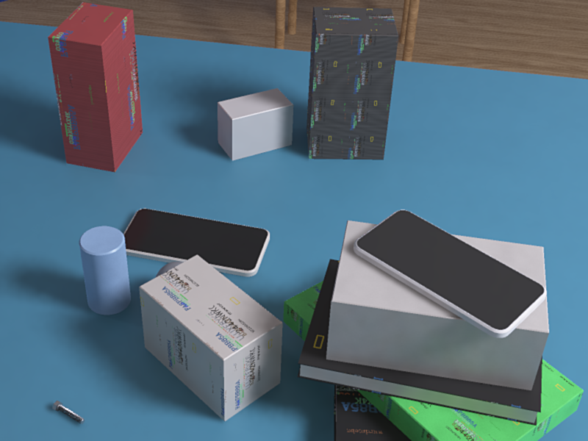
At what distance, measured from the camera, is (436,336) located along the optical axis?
0.72m

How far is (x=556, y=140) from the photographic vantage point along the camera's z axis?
1158 millimetres

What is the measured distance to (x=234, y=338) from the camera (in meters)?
0.76

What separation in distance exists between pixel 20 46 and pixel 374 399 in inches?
31.49

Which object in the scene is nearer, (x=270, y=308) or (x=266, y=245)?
(x=270, y=308)

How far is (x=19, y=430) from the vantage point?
779mm

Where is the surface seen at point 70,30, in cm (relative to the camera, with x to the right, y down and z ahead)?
(-24.3, -20.6, 98.7)

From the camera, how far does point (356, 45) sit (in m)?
1.01

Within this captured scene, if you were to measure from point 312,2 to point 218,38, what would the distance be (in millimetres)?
435

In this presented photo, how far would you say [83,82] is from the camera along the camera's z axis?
39.38 inches

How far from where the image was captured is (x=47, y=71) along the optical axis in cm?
124.3

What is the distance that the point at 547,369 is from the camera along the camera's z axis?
0.78 meters

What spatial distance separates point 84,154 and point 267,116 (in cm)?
21.9

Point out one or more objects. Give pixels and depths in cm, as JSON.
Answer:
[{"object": "phone", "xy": [451, 273], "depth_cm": 73.1}]

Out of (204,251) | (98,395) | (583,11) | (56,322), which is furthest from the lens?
(583,11)

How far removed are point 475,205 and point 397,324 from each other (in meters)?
0.37

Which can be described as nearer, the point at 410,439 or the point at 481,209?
the point at 410,439

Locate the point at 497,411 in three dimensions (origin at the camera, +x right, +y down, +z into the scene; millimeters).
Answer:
(165, 154, 736)
